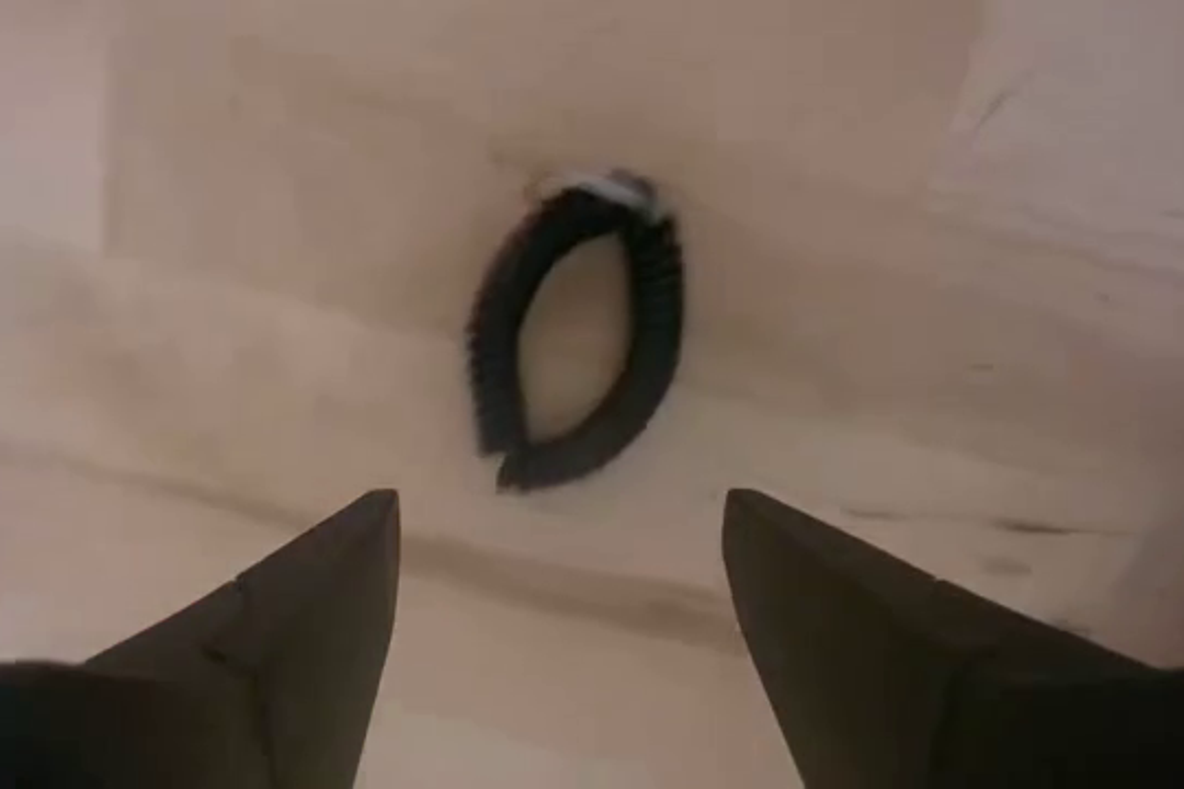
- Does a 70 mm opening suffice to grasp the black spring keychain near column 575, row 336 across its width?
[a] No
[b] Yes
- b
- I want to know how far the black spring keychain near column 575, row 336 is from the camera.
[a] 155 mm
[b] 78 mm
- a
